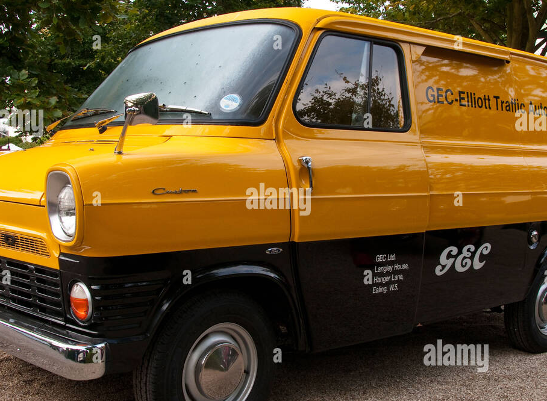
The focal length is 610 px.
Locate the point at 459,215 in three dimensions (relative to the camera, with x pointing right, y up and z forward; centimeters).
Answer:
(129, -11, 422)

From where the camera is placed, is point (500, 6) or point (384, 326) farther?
point (500, 6)

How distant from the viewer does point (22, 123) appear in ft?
17.8

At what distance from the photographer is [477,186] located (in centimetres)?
435

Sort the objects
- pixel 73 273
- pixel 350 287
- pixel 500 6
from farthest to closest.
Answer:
pixel 500 6 > pixel 350 287 > pixel 73 273

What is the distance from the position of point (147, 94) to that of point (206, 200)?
633 mm

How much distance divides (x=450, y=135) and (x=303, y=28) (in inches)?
55.2

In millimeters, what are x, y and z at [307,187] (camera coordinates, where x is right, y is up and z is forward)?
(189, 71, 3392)

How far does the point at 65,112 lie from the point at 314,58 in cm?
279

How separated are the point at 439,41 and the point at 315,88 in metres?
1.29

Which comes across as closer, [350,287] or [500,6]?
[350,287]

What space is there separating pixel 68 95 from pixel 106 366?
11.9ft

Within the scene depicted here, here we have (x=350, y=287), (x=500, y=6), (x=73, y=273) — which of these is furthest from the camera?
(x=500, y=6)

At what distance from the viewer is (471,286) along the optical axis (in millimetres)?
4453

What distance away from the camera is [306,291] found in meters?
3.43

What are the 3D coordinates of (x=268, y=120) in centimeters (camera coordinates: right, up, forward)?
(-2, 45, 341)

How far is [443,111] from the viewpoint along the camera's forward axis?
4332 mm

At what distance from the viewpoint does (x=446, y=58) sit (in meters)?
4.45

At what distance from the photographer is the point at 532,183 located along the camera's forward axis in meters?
4.79

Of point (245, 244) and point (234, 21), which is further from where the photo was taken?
point (234, 21)

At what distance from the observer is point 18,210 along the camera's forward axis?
3.04m

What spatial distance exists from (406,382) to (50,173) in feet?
9.58

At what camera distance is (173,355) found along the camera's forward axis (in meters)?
2.97
